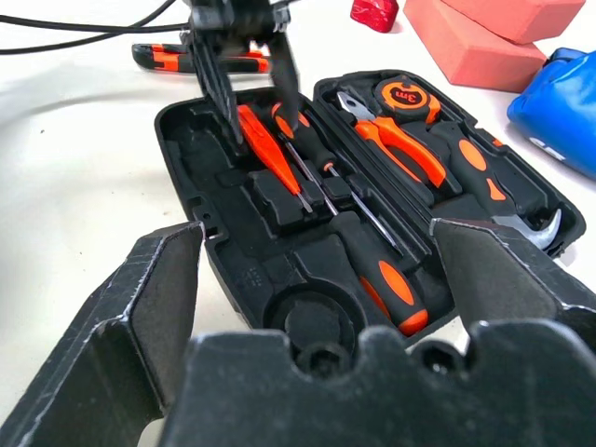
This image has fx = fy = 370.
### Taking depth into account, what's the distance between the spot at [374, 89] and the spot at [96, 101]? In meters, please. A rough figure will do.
About 0.26 m.

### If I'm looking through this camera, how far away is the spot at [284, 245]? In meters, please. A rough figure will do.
About 0.24 m.

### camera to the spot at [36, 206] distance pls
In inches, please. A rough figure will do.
About 10 in.

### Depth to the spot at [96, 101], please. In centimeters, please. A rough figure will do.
About 32 cm.

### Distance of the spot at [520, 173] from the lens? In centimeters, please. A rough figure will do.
About 32 cm.

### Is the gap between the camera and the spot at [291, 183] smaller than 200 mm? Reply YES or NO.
NO.

